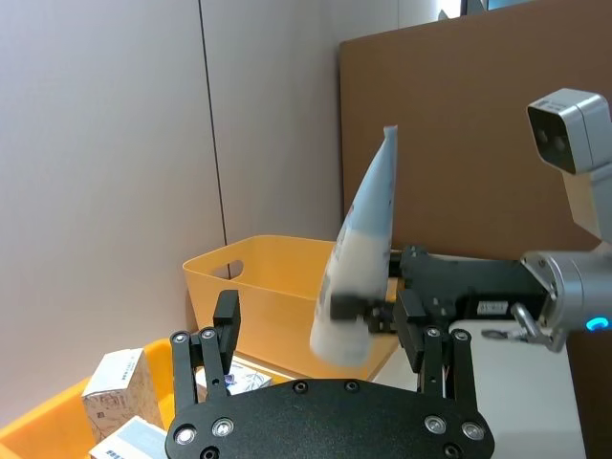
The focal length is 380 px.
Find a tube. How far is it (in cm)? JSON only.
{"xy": [358, 263], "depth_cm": 24.8}
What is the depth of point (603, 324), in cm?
25.7
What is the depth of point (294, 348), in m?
0.452
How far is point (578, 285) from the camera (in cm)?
25.2
